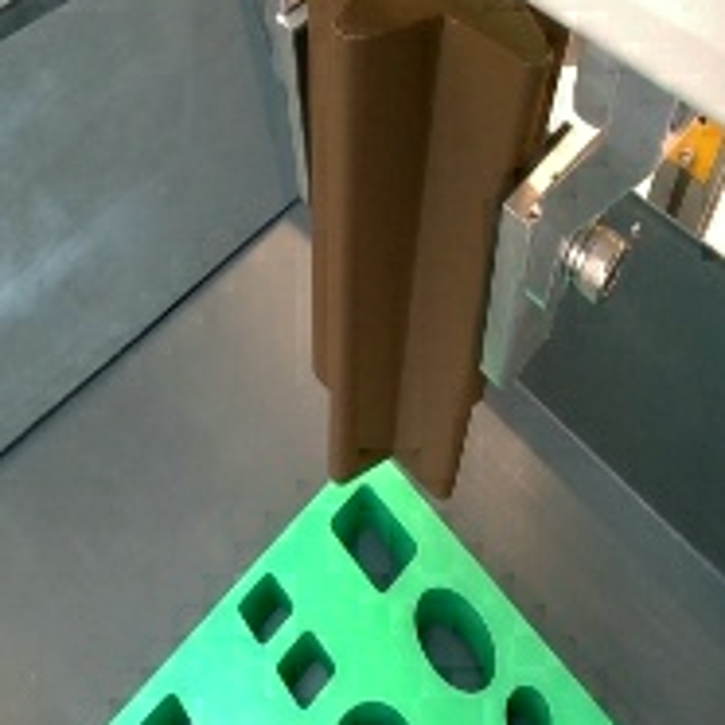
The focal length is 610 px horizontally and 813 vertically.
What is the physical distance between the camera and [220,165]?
57.3 cm

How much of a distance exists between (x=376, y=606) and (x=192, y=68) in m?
0.395

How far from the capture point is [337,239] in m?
0.125

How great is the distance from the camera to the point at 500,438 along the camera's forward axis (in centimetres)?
47.9

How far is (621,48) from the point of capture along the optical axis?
0.074 m

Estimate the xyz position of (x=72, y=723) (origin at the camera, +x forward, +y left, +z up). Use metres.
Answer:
(0.395, 0.190, -0.177)

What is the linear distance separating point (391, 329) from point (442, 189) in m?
0.030

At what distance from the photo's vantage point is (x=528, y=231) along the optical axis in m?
0.110

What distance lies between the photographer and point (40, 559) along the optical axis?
0.449 m

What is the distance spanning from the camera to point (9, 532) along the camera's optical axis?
459 millimetres

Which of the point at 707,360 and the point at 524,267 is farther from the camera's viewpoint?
the point at 707,360

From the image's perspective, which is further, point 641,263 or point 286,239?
point 286,239

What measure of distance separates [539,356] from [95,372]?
368 millimetres

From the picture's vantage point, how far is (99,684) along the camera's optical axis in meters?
0.406

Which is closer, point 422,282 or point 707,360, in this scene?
point 422,282

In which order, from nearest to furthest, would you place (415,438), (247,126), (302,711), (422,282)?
1. (422,282)
2. (415,438)
3. (302,711)
4. (247,126)

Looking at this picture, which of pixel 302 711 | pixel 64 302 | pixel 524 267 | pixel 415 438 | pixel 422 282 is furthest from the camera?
pixel 64 302

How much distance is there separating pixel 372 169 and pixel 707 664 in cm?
40.1

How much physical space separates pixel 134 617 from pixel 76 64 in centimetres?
33.3

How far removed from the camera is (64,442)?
49.4cm

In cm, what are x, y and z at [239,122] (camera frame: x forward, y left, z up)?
(58.0, 11.5, 16.9)

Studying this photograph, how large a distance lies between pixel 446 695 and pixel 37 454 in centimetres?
35.2

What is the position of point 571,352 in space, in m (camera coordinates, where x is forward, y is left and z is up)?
(0.444, -0.154, 0.005)
